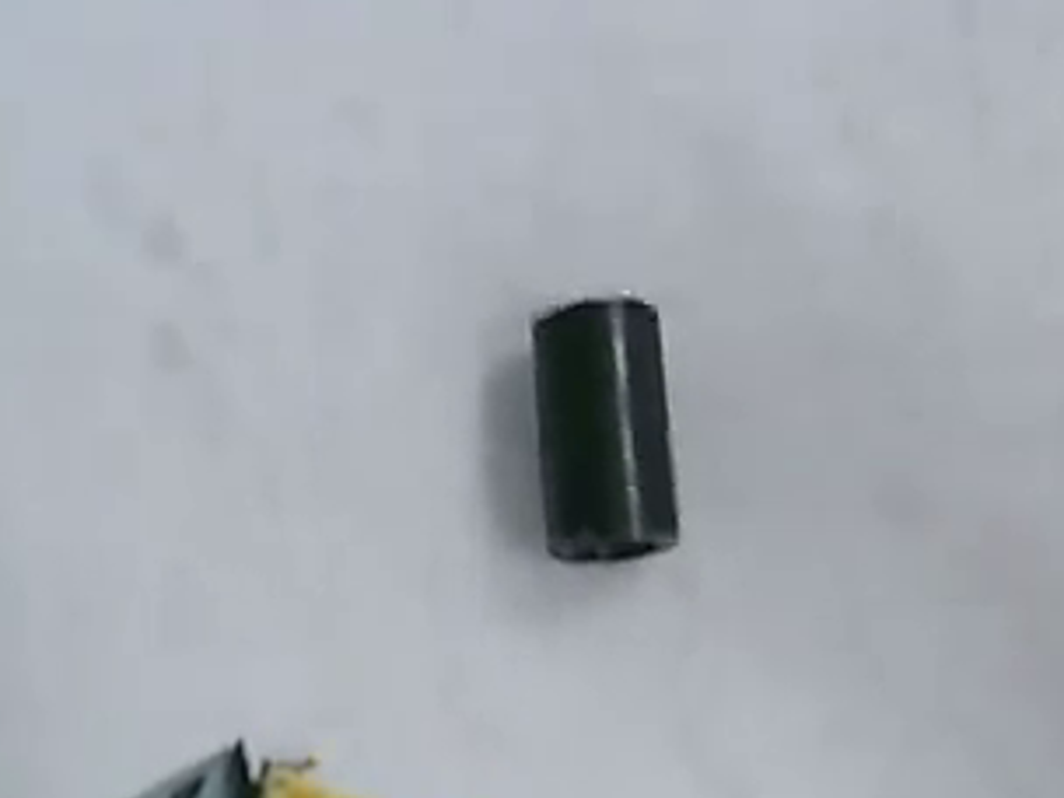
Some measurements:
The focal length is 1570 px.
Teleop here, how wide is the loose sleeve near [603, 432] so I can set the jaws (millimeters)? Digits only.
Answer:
19
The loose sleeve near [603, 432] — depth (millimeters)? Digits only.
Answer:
218
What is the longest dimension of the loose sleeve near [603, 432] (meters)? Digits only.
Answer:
0.04
